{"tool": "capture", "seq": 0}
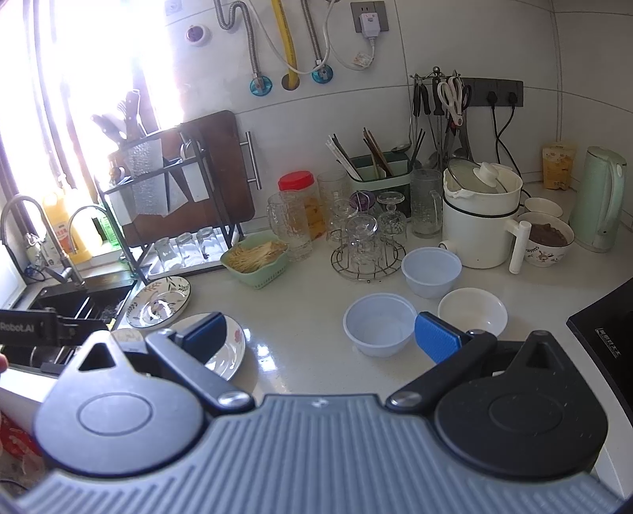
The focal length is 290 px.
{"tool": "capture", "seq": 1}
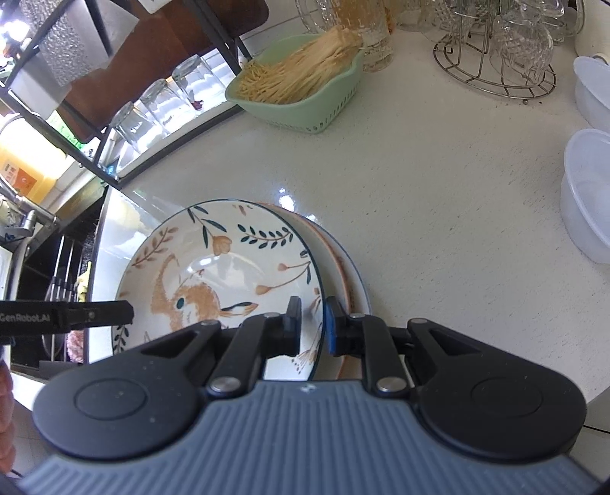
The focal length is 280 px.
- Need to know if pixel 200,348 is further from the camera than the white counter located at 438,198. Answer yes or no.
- No.
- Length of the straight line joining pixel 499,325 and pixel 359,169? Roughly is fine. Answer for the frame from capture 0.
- 0.49 meters or so.
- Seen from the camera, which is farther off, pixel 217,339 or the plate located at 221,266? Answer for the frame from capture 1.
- Probably the plate located at 221,266.
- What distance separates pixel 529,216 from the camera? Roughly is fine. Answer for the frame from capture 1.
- Maybe 0.17 meters.
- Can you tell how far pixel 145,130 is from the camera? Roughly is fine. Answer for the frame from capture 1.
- Depth: 0.40 meters.
